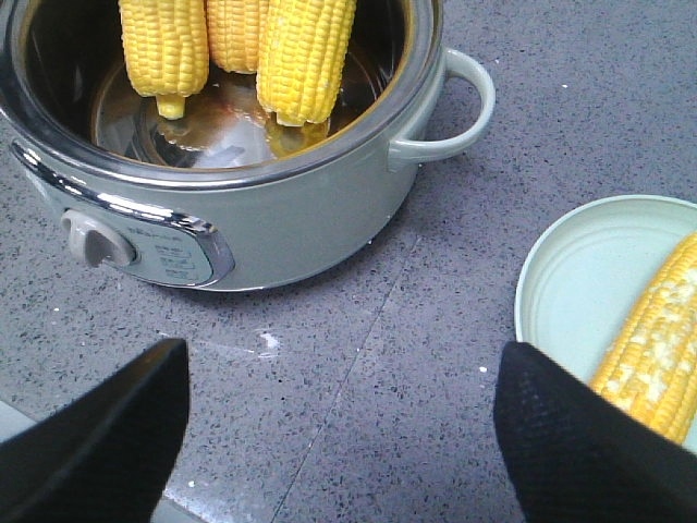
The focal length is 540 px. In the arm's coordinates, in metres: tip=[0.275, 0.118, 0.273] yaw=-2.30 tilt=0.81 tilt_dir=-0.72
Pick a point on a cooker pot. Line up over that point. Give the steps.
Cooker pot: pixel (255, 220)
Where the gripper would land: (342, 453)
Error right in the picture ≈ -0.045 m
Error up in the picture ≈ 0.097 m
Picture right, in the arm's axes = (cos(yaw), sin(yaw)) = (cos(-2.30), sin(-2.30)) = (-0.666, -0.746)
Picture up, in the arm's axes = (-sin(yaw), cos(yaw)) = (0.746, -0.666)
Move = error right × picture right + error up × picture up = -0.045 × (-0.666, -0.746) + 0.097 × (0.746, -0.666) = (0.102, -0.031) m
New position = tip + move = (0.275, 0.118) + (0.102, -0.031) = (0.377, 0.087) m
Distance to move = √(0.102² + (-0.031)²) = 0.107 m
Lined up before the move (within 0.02 m)? 0.107 ≥ 0.02, so no
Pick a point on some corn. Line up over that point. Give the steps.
Corn: pixel (166, 37)
Where the gripper would land: (342, 453)
Error right in the picture ≈ -0.105 m
Error up in the picture ≈ 0.211 m
Picture right, in the arm's axes = (cos(yaw), sin(yaw)) = (cos(-2.30), sin(-2.30)) = (-0.666, -0.746)
Picture up, in the arm's axes = (-sin(yaw), cos(yaw)) = (0.746, -0.666)
Move = error right × picture right + error up × picture up = -0.105 × (-0.666, -0.746) + 0.211 × (0.746, -0.666) = (0.227, -0.062) m
New position = tip + move = (0.275, 0.118) + (0.227, -0.062) = (0.502, 0.056) m
Distance to move = √(0.227² + (-0.062)²) = 0.235 m
Lined up before the move (within 0.02 m)? 0.235 ≥ 0.02, so no
